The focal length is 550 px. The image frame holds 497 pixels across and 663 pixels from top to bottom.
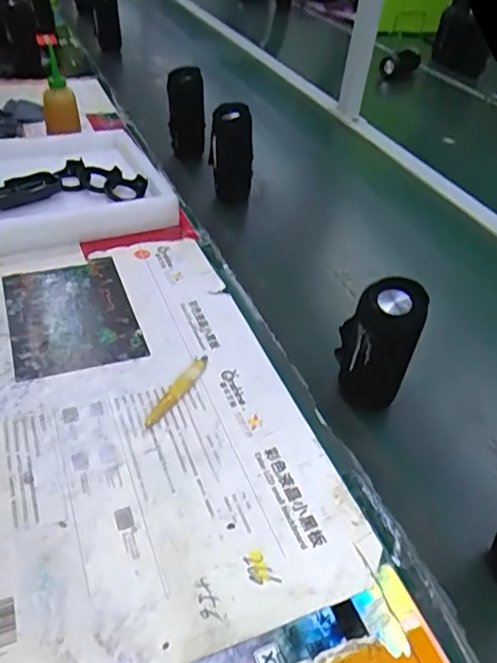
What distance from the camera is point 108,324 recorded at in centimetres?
66.8

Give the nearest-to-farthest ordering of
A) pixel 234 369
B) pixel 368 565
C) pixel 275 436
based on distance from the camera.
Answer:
pixel 368 565
pixel 275 436
pixel 234 369

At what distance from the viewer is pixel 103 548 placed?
0.453m

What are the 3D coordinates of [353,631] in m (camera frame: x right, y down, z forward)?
(0.081, 0.233, 0.424)

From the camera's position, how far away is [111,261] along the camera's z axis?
0.782 m

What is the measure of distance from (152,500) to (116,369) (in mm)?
178

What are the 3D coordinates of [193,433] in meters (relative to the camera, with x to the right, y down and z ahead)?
(-0.056, 0.103, 0.557)

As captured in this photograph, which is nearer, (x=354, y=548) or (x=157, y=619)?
(x=157, y=619)

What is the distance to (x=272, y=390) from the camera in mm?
600

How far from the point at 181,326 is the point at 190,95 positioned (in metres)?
0.558

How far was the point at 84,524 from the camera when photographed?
0.467m

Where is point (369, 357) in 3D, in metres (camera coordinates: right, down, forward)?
(0.124, 0.026, 0.564)

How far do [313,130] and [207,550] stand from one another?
124.4cm

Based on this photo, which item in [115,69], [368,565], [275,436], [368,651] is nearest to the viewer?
[368,651]

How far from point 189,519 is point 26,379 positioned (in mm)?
245

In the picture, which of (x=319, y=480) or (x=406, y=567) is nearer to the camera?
(x=406, y=567)

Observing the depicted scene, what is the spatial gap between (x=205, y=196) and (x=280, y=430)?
558 mm

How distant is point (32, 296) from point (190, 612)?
44.5 centimetres

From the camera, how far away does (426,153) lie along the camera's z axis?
5.992 ft

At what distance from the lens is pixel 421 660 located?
40.6 cm

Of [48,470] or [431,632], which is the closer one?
[431,632]

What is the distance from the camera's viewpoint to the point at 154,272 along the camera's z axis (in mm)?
753

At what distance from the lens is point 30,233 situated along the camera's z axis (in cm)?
75.1
